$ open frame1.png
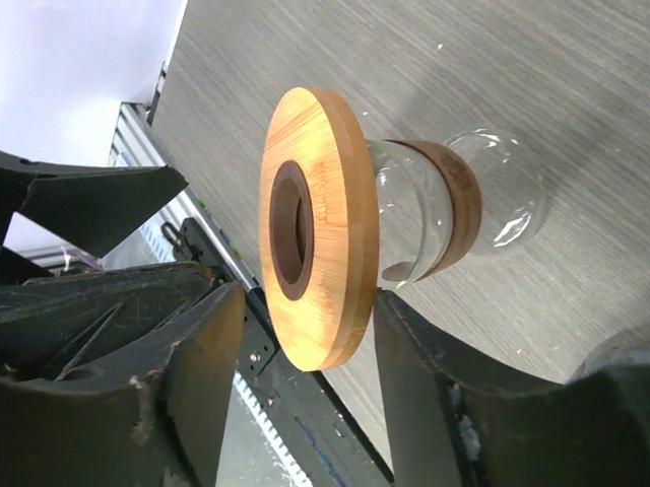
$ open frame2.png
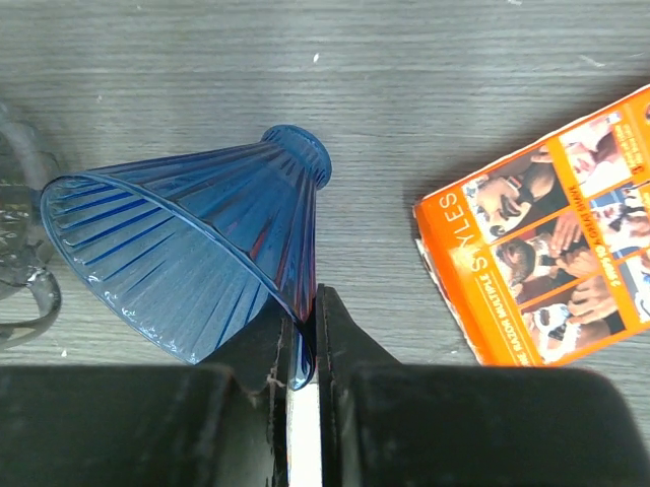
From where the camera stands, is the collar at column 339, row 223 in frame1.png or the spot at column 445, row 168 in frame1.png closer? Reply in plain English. That's the collar at column 339, row 223 in frame1.png.
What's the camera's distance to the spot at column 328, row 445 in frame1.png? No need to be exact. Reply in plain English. The spot at column 328, row 445 in frame1.png sits about 43cm away.
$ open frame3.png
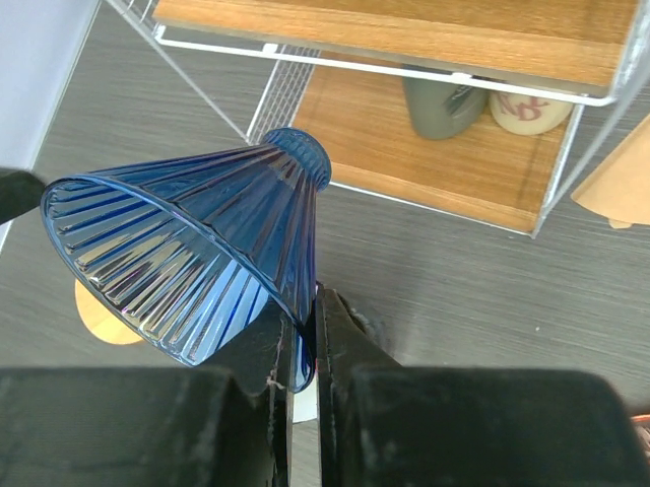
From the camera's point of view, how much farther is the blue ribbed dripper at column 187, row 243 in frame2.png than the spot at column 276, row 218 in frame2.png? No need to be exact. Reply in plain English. That's about 4cm.
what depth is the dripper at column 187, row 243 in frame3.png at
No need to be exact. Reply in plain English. Estimated at 16cm.
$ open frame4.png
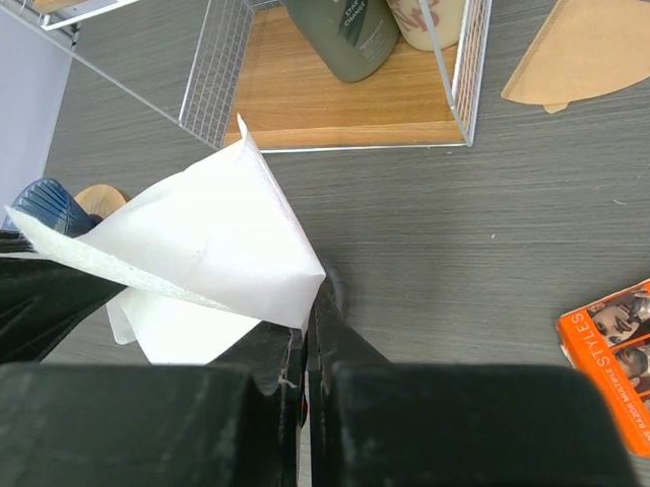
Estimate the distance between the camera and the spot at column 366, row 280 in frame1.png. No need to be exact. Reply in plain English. 14cm.
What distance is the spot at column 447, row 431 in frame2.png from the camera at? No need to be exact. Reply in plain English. Looks like 3cm.
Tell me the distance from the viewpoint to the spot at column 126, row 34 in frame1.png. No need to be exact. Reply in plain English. Depth: 53cm.
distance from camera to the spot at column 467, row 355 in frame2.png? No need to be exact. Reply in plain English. 23cm or so.
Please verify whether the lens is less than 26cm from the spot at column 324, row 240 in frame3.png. No
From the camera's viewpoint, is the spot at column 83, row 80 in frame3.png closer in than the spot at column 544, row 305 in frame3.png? No
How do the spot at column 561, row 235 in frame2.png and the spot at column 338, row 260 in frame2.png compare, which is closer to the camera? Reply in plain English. Should be the spot at column 561, row 235 in frame2.png.
